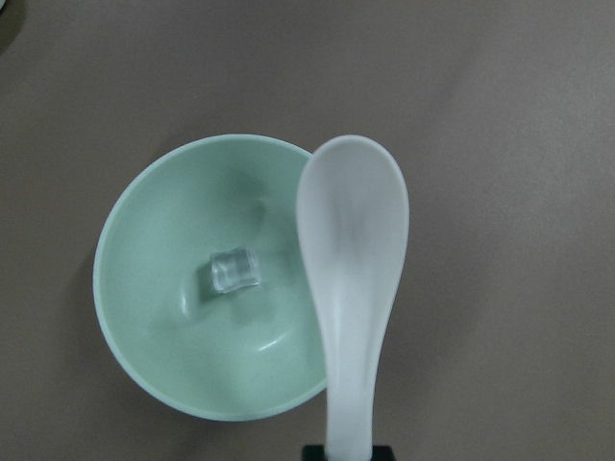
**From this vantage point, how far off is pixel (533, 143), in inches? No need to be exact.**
Estimated at 11 in.

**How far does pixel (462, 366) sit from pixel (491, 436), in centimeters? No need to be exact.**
Looks like 4 cm.

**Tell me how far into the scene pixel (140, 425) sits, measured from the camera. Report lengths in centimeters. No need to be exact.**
About 25 cm.

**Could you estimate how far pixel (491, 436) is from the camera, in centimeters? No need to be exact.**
Its depth is about 25 cm.

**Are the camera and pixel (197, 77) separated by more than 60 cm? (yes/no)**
no

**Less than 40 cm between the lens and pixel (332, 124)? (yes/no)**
yes

